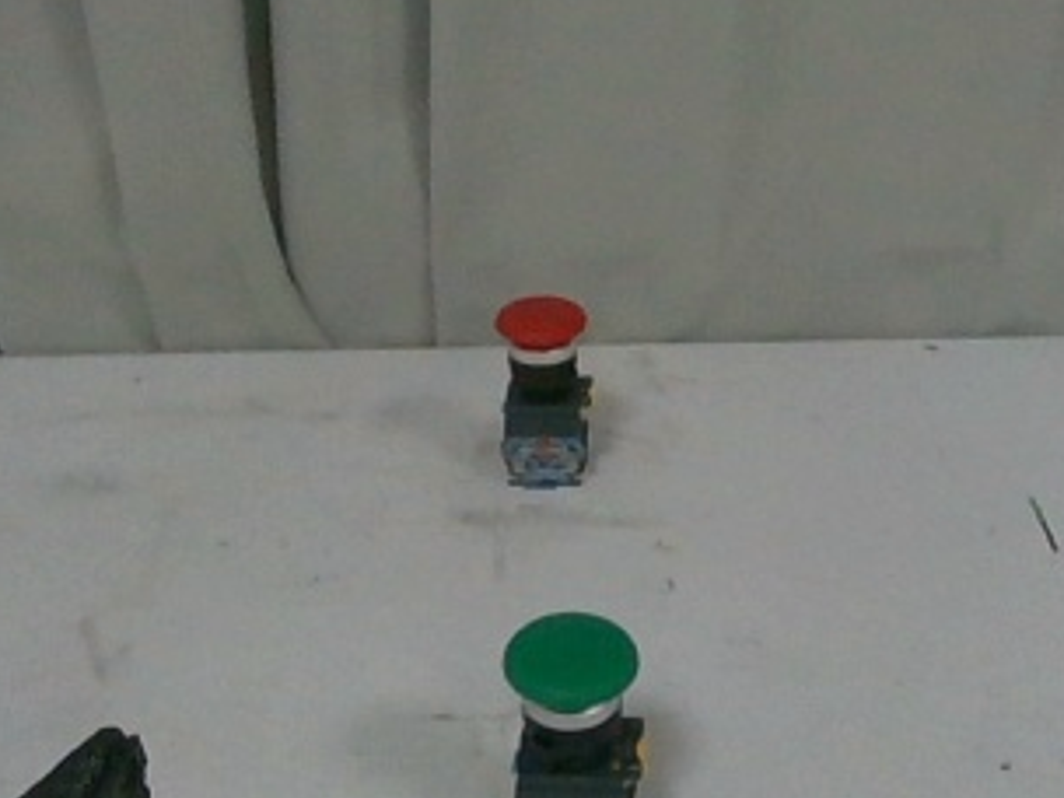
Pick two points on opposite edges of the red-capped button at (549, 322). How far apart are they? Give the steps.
Physical span: about 3.7 cm
Edges: (495, 322), (586, 322)
Apparent span = 586 - 495 = 91 px
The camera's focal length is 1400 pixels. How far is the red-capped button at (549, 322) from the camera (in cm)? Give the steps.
Depth = focal length * physical span / apparent span = 1400 * 3.7 / 91 = 56.9 cm
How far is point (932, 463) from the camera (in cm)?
60.2
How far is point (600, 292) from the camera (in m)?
0.68
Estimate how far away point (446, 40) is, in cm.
59.6
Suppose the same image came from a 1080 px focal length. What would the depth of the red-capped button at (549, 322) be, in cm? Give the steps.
Depth = focal length * physical span / apparent span = 1080 * 3.7 / 91 = 43.9 cm
